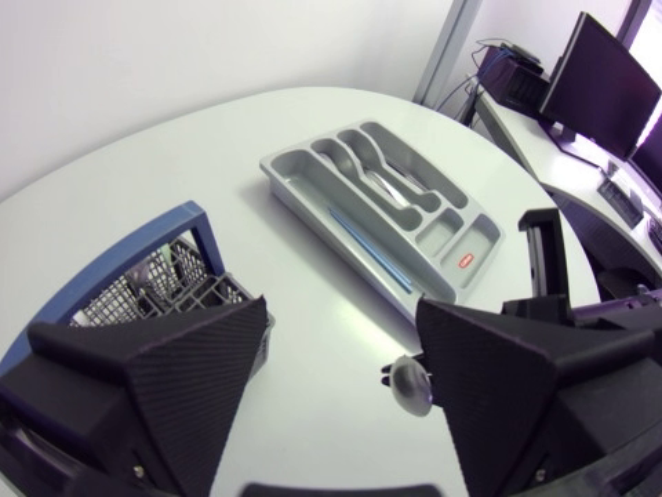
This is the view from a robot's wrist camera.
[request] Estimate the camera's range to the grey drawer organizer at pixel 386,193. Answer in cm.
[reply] 51.5 cm
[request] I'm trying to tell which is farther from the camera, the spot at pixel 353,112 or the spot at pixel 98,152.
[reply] The spot at pixel 353,112
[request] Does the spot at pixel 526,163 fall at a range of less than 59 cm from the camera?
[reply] No
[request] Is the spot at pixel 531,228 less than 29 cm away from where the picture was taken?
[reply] Yes
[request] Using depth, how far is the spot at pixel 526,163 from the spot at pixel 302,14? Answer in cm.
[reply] 76.8 cm
